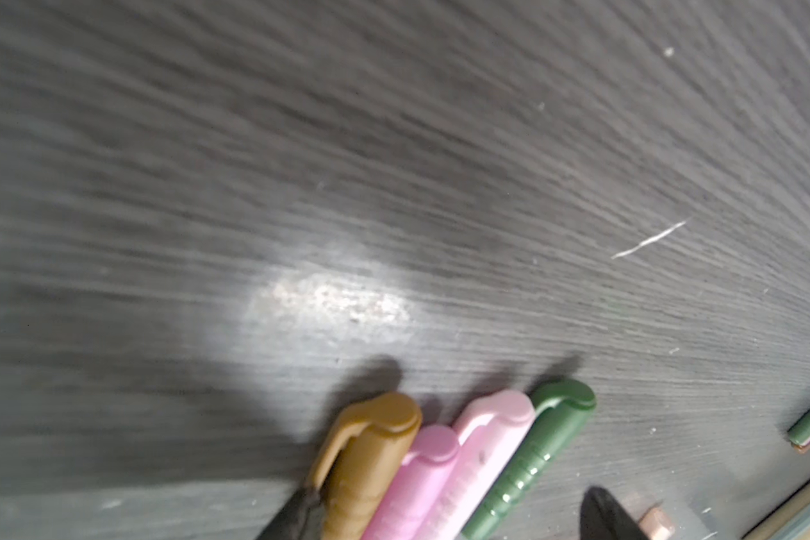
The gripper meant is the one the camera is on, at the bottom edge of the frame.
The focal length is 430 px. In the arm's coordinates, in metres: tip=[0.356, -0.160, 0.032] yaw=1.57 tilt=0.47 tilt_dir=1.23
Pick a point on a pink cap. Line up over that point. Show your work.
Pink cap: pixel (429, 462)
Spot straight below the gripper: (423, 474)
Offset right in the image ≈ 0.002 m
Offset up in the image ≈ 0.002 m
Image right, in the arm's axes = (cos(yaw), sin(yaw)) = (cos(1.57), sin(1.57)) = (0.001, 1.000)
Image up, in the arm's axes = (-sin(yaw), cos(yaw)) = (-1.000, 0.001)
Move = offset right * image right + offset up * image up = 0.002 * (0.001, 1.000) + 0.002 * (-1.000, 0.001) = (-0.002, 0.002) m
New position = tip + move = (0.356, -0.160) + (-0.002, 0.002) = (0.354, -0.158) m
Distance to move = sqrt((-0.002)^2 + 0.002^2) = 0.003 m
Lined up already (within 0.02 m)? 0.003 < 0.02, so yes
